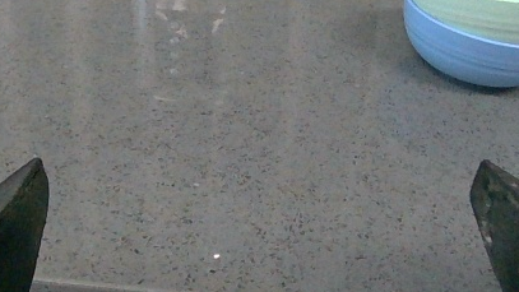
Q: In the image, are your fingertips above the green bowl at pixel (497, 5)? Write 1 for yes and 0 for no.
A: 0
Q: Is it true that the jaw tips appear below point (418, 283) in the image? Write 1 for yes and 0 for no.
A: 0
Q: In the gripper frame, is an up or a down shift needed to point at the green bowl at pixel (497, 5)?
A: down
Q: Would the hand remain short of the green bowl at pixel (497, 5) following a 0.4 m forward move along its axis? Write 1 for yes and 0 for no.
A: 0
